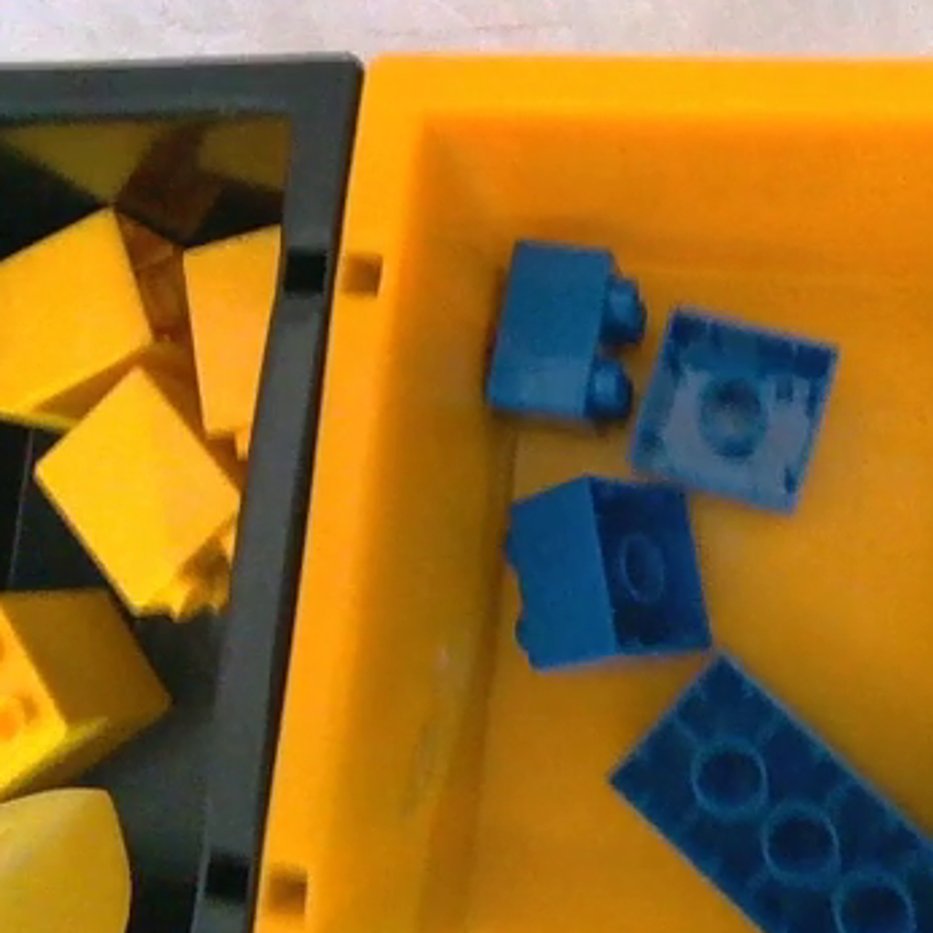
<question>Quick question: if the gripper goes left, does it move away from the yellow-orange bin at pixel [799, 128]? Write 1 for yes and 0 for no.</question>
<answer>1</answer>
<question>Going by the image alone, is the yellow-orange bin at pixel [799, 128] on the right or the left of the black bin at pixel [265, 605]?</question>
<answer>Right</answer>
<question>In the image, is the black bin at pixel [265, 605] up or down from the yellow-orange bin at pixel [799, 128]?</question>
<answer>Down</answer>
